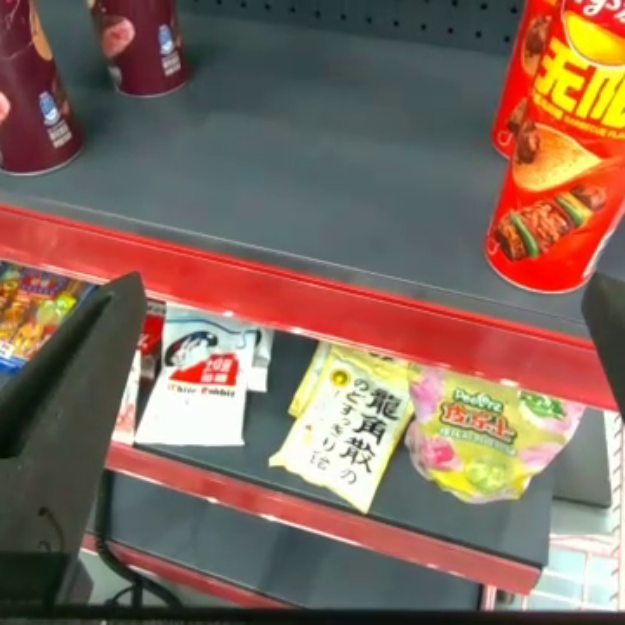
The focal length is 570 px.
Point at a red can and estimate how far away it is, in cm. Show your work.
Pixel: (139, 46)
Opposite edges: (105, 51), (178, 37)
Apparent size = √((178 - 105)² + (51 - 37)²) = 74 px
Actual size ≈ 5.7 cm
Depth = focal length × actual size / apparent size = 570 × 5.7 / 74 = 43.9 cm
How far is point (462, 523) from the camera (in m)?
0.65
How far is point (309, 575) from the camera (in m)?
0.98
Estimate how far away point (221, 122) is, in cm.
43.7
